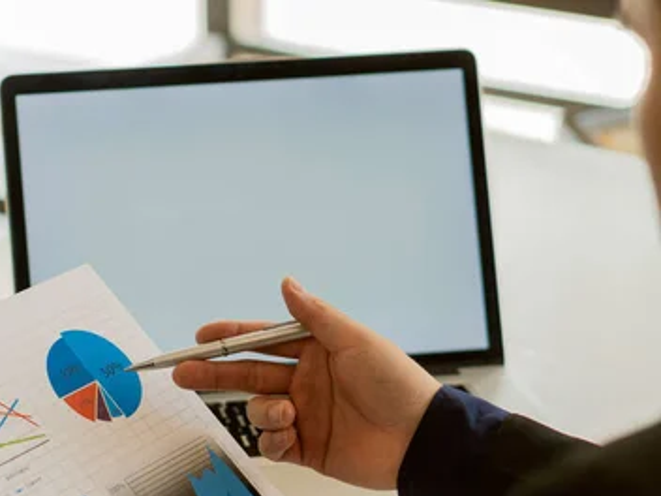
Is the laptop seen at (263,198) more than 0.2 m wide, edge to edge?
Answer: Yep.
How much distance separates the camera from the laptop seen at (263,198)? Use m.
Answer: 1.42 m, roughly.
